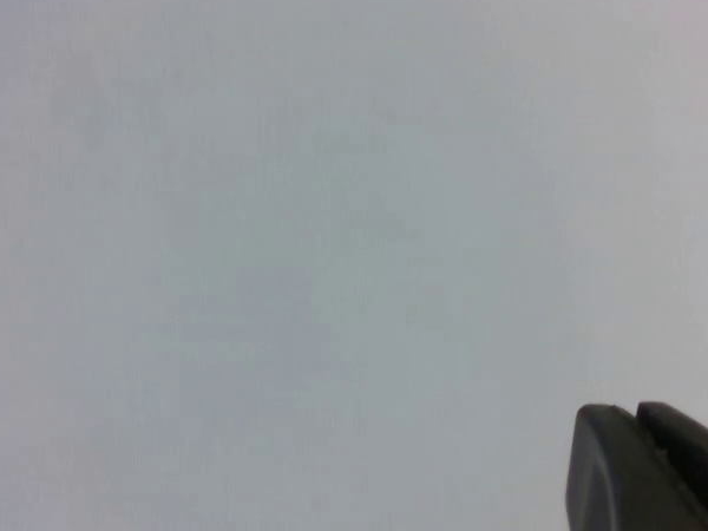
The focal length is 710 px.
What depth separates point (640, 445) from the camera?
9.5 cm

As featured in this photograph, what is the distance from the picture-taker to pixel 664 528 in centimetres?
7.6

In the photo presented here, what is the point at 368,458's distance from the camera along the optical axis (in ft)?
1.433

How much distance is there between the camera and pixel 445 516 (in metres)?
0.438

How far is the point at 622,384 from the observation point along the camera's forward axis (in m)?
0.433

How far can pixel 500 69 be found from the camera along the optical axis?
40.9 centimetres

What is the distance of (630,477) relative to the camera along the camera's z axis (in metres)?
0.087

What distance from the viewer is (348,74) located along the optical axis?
0.408 metres
